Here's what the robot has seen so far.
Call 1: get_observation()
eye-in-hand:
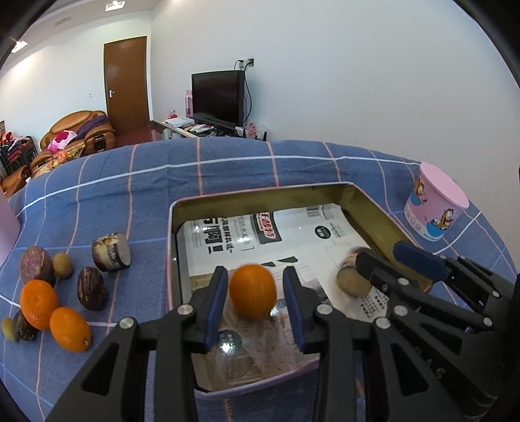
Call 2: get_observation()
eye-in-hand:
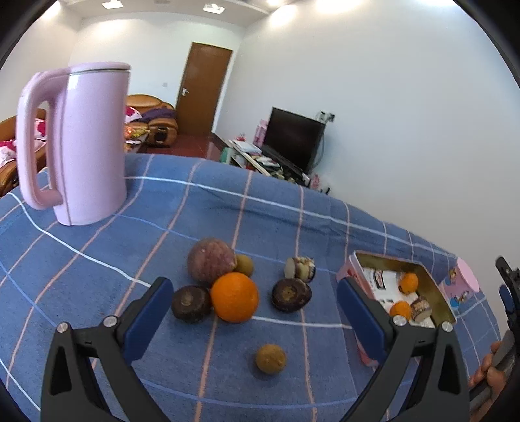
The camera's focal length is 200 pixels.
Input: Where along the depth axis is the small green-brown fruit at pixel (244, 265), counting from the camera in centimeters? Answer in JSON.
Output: {"value_cm": 21.2}
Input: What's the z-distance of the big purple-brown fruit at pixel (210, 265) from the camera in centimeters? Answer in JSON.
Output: {"value_cm": 17.9}
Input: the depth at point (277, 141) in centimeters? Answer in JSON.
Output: {"value_cm": 181.1}
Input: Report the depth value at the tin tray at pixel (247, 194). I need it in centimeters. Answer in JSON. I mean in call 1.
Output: {"value_cm": 18.7}
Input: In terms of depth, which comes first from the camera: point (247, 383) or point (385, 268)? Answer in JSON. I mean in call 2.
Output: {"value": "point (247, 383)"}
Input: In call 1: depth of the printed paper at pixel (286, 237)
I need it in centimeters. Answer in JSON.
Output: {"value_cm": 20.1}
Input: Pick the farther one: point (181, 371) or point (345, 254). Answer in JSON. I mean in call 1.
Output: {"value": "point (345, 254)"}
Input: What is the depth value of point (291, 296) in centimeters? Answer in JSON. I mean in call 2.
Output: {"value_cm": 19.2}
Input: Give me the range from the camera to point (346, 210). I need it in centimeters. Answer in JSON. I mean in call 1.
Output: {"value_cm": 23.5}
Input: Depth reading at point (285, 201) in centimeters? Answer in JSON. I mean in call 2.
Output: {"value_cm": 30.6}
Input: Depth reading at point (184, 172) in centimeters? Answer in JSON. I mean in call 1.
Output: {"value_cm": 21.8}
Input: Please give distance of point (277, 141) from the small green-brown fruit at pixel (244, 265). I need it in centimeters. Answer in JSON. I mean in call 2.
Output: {"value_cm": 181.7}
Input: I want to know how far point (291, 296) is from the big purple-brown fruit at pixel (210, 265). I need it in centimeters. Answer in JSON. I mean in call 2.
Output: {"value_cm": 8.8}
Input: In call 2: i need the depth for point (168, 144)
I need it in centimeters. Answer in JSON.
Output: {"value_cm": 277.0}
